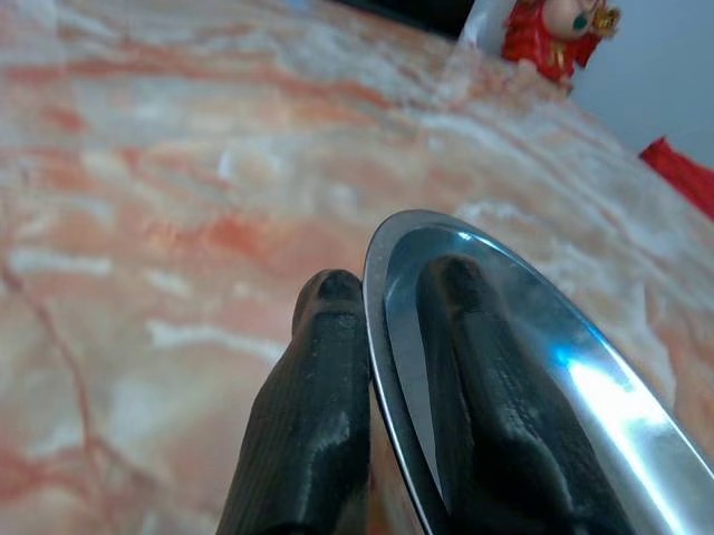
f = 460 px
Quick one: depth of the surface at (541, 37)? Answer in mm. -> 1268mm
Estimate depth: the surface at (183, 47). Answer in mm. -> 389mm
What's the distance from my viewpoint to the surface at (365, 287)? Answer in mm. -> 103mm
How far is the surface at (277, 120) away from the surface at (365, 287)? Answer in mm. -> 275mm
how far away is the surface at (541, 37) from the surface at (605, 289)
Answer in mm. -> 1204mm
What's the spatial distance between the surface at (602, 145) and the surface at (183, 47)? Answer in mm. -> 528mm
